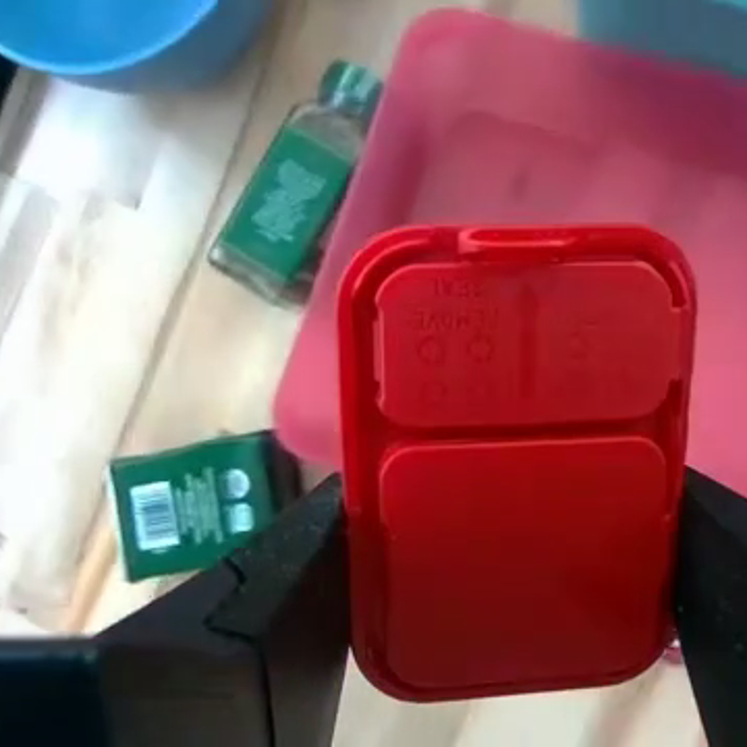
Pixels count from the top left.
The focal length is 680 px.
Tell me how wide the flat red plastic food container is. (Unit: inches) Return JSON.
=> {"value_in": 1.8}
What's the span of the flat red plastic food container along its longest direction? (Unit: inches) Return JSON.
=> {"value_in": 2.6}
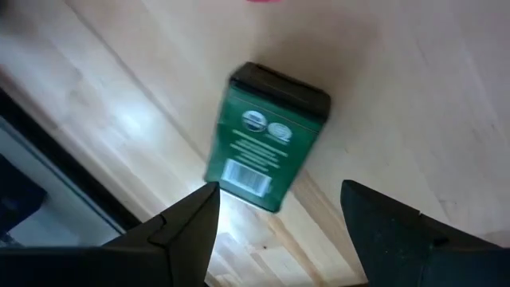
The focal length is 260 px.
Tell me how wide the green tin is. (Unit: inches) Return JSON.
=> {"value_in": 2.2}
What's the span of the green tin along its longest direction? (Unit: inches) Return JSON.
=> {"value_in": 3.3}
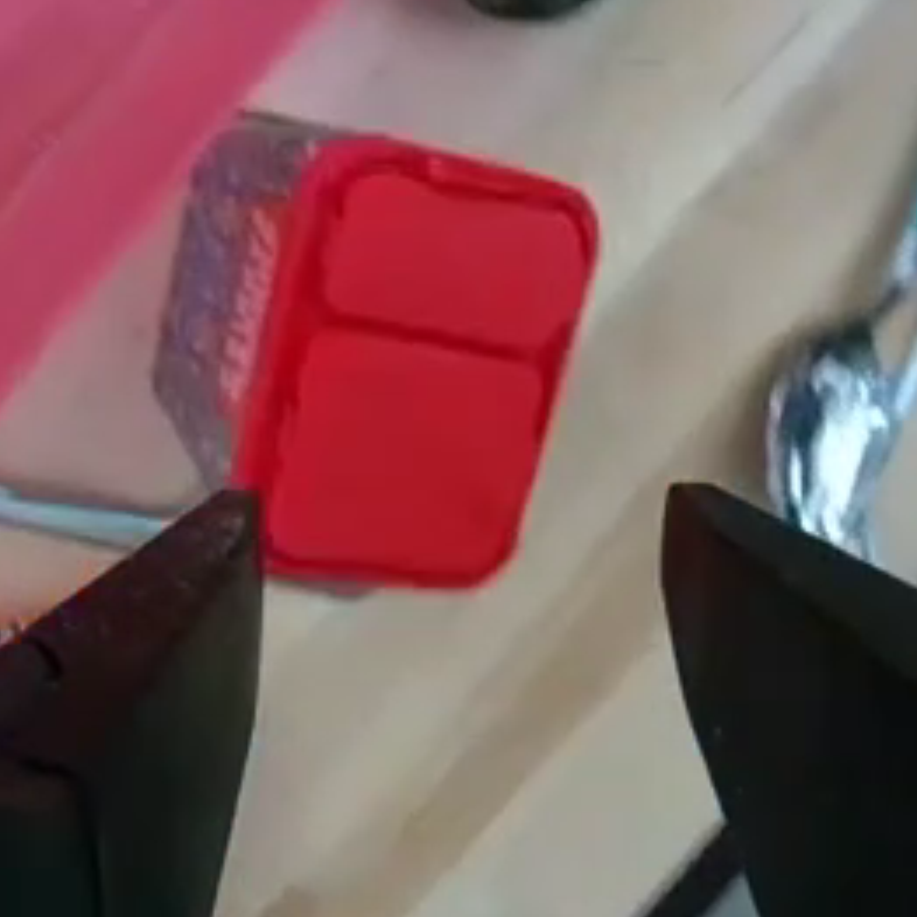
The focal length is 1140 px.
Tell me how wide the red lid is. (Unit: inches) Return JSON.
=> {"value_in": 1.7}
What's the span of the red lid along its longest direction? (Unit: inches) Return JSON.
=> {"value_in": 2.5}
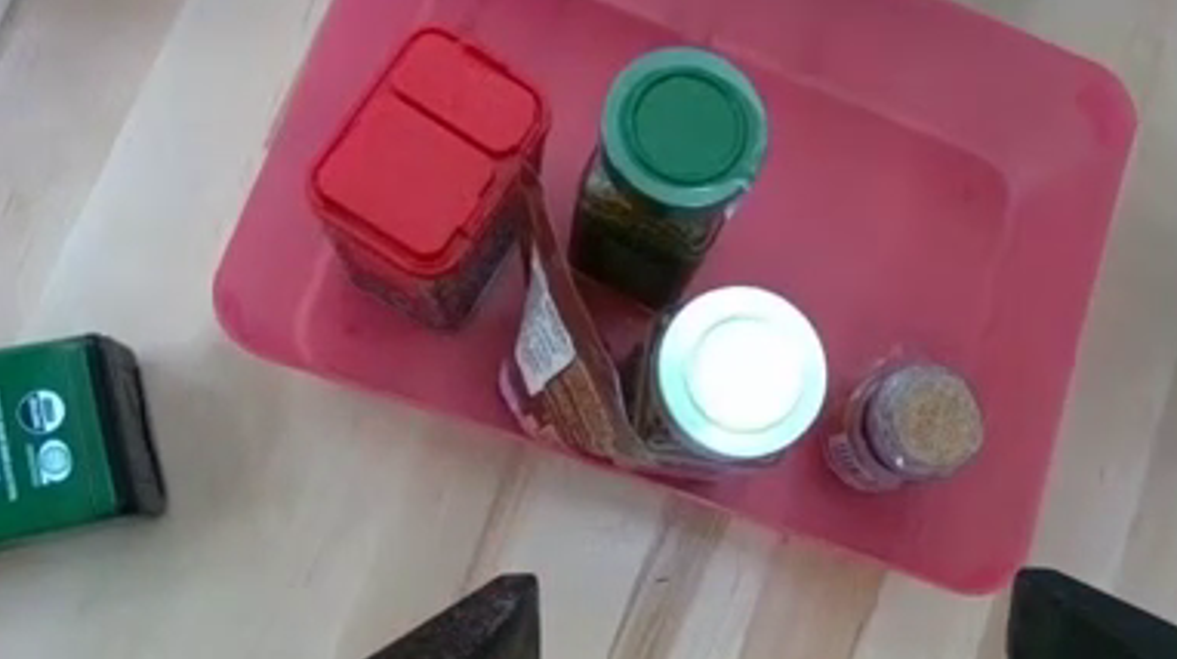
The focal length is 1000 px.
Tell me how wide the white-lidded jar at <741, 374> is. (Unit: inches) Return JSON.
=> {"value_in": 1.8}
